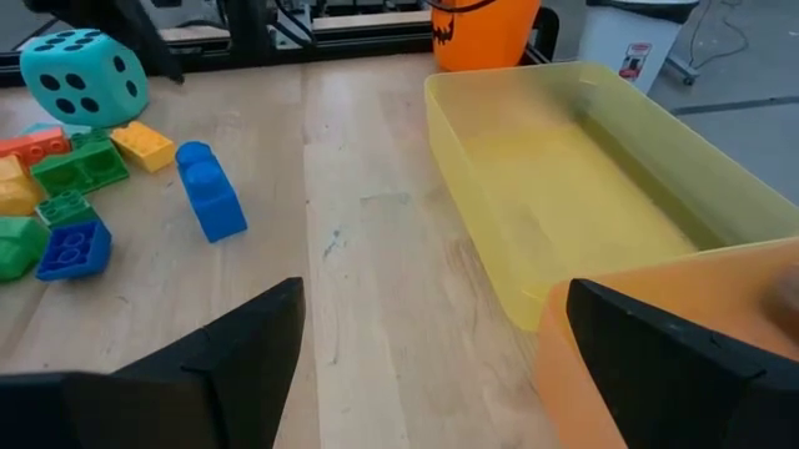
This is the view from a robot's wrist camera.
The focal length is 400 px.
What's the depth of the blue brick @ [209, 188] in this frame, in inches? A rough figure will do. -> about 12 inches
Before the grasp: does the blue brick @ [209, 188] fit within a 0.7 inches grip aperture? -> nope
What is the longest dimension of the blue brick @ [209, 188], in inches? A rough figure will do. -> about 3 inches
Out of the orange bucket and the yellow brick @ [147, 149], which is closer in? -> the yellow brick
